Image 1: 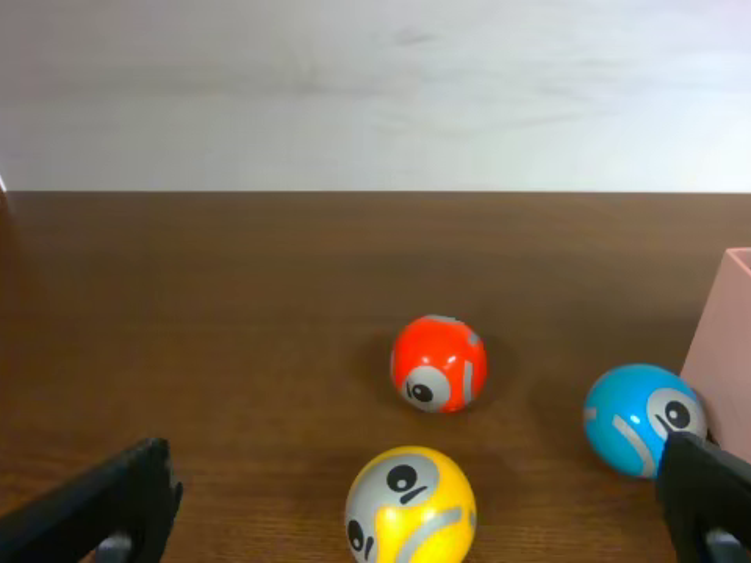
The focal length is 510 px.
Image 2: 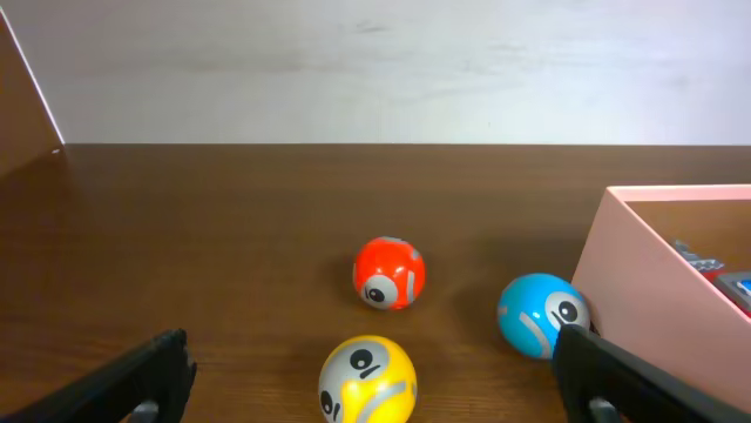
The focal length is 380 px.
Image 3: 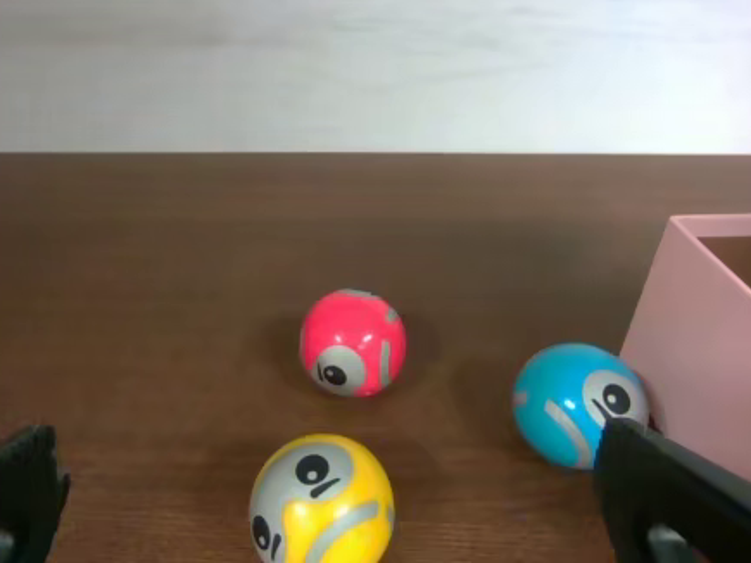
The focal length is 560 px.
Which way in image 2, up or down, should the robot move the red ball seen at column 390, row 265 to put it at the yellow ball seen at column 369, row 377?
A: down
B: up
A
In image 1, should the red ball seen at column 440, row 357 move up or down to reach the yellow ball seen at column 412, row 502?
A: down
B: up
A
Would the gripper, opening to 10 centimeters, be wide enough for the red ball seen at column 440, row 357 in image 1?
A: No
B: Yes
B
